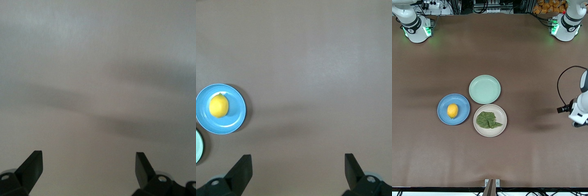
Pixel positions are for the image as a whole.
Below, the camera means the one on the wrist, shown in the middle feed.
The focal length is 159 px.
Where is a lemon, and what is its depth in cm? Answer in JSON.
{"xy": [219, 105], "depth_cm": 56.5}
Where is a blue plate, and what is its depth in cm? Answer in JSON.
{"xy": [235, 117], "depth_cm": 62.4}
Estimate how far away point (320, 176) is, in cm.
65.4
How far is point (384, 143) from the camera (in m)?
0.637
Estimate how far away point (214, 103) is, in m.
0.563
